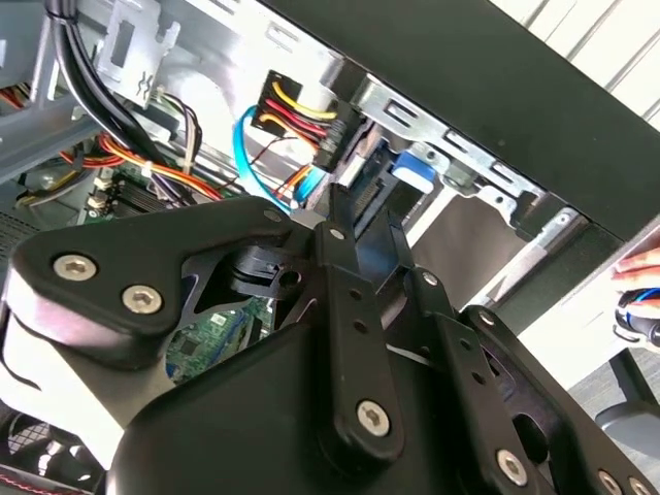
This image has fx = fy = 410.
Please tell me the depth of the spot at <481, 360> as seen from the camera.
about 9.2 centimetres
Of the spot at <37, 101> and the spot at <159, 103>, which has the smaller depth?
the spot at <37, 101>
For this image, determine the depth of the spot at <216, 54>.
about 29.1 centimetres
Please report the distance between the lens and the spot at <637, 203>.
about 14.9 centimetres
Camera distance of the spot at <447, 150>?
about 14.9 centimetres
